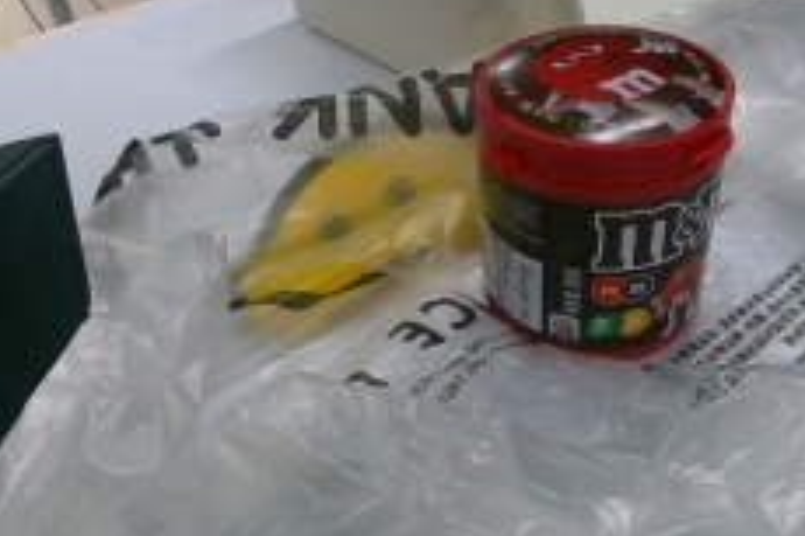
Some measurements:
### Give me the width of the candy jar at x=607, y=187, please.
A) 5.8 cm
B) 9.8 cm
A) 5.8 cm

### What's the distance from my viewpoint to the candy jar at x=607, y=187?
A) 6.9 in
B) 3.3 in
A) 6.9 in

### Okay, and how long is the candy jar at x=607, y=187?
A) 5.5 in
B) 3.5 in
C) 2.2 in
B) 3.5 in

